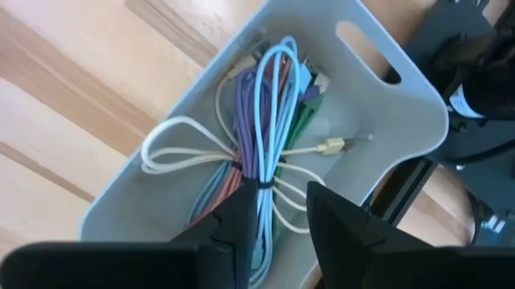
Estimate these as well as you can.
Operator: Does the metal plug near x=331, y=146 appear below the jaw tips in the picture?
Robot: No.
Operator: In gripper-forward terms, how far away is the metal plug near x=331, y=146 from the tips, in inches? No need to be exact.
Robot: 5 inches.
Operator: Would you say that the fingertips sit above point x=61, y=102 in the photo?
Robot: No.
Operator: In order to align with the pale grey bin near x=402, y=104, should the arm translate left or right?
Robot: Right.
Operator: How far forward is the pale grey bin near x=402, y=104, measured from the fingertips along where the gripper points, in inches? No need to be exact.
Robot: 4 inches.
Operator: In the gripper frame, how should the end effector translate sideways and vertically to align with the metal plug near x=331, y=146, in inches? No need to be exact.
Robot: Right: 2 inches and down: 1 inch.
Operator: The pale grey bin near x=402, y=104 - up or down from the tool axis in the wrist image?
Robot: Up.
